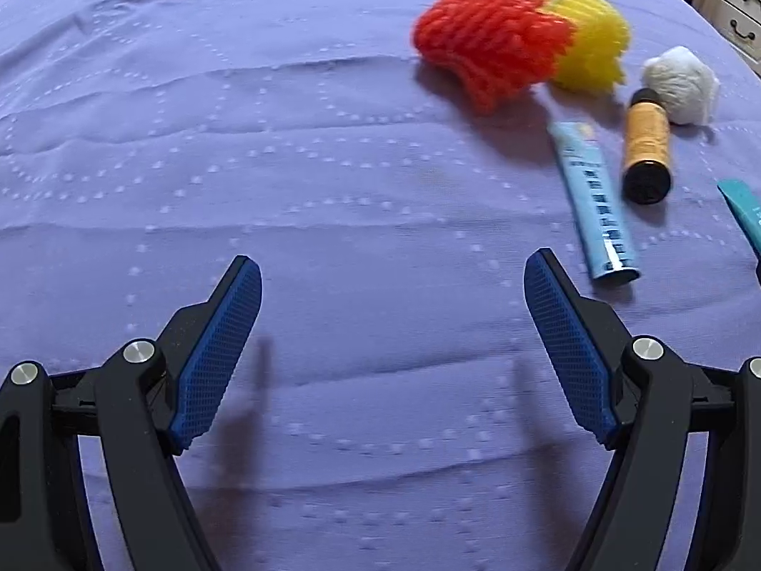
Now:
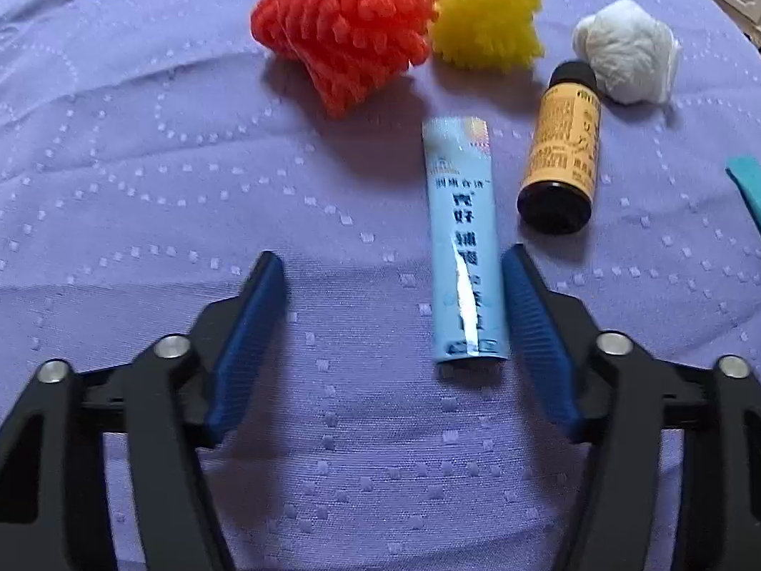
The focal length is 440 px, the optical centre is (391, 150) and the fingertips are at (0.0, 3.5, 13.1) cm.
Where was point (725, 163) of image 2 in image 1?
[752, 171]
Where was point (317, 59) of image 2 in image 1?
[479, 66]
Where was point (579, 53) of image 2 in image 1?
[646, 85]
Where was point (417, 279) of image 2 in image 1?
[561, 227]
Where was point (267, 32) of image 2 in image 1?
[430, 41]
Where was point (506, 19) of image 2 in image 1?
[606, 53]
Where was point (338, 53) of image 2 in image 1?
[495, 63]
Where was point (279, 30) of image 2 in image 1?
[442, 40]
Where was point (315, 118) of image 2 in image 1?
[466, 113]
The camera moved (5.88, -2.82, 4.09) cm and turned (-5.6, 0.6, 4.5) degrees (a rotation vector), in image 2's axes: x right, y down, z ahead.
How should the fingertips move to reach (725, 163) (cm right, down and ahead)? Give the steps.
Match in image 1: (752, 171)
Lens distortion: too large to triangulate
Depth by eye ≈ 15.2 cm
Right of the camera ≈ 14.7 cm
Down from the camera ≈ 0.6 cm
Offset = (right, down, depth) - fingertips = (14.7, 0.6, 15.2) - (0.0, 3.5, 13.1) = (14.7, -2.9, 2.1) cm
If I closed now, would that point be between the fingertips? no
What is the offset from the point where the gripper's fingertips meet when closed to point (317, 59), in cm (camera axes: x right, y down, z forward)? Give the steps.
Match in image 1: (479, 66)
Lens distortion: small
Corrected for the turn = (479, 66) rotated by (5.6, -0.6, -4.5) degrees = (468, 14)
Shift in x = 468 - 317 = 151 px
Pixels from centre = 468 - 391 = 77 px
Depth = (focal length × move right - pixels from centre × move ahead) / shift = (440 × 5.88 - 77 × 4.09) / 151 = (2587.2 - 314.93) / 151 = 2272.27 / 151 = 15.0 cm
Right of the camera = (x - centre x) × depth / focal length = (317 - 391) × 15.0 / 440 = -2.5 cm
Down from the camera = (y - centre y) × depth / focal length = (59 - 150) × 15.0 / 440 = -3.1 cm
Offset = (right, down, depth) - fingertips = (-2.5, -3.1, 15.0) - (0.0, 3.5, 13.1) = (-2.5, -6.6, 1.9) cm
If I closed now, would that point be between the fingertips? no
